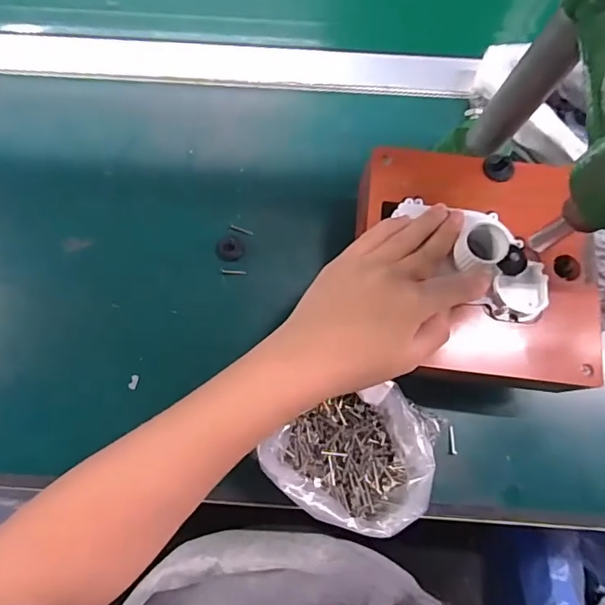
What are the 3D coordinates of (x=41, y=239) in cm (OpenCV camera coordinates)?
(-21.4, -5.3, 37.6)

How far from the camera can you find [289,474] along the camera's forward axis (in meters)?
0.320

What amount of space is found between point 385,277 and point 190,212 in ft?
0.616

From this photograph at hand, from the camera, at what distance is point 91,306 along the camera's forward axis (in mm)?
372

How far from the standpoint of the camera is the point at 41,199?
379 mm

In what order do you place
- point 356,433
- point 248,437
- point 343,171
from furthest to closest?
1. point 343,171
2. point 356,433
3. point 248,437

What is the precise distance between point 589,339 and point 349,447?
167 mm

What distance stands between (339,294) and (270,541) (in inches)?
11.32

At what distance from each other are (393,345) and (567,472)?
202 mm

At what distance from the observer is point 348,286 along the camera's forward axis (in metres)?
0.284

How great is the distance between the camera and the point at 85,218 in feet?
1.260

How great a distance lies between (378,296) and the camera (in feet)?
0.912

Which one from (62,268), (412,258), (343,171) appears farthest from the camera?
(343,171)

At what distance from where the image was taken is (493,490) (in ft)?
1.216

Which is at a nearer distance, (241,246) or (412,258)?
(412,258)

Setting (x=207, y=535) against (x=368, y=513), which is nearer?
(x=368, y=513)

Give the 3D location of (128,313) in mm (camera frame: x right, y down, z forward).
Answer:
(-140, 7, 373)

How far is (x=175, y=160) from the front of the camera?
16.05 inches

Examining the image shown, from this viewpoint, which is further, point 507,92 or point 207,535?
point 207,535

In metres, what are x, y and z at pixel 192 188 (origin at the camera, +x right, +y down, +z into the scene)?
(-0.094, -0.096, 0.399)

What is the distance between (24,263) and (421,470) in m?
0.335

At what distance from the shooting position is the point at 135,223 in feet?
1.273

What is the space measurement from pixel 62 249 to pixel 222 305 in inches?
5.52
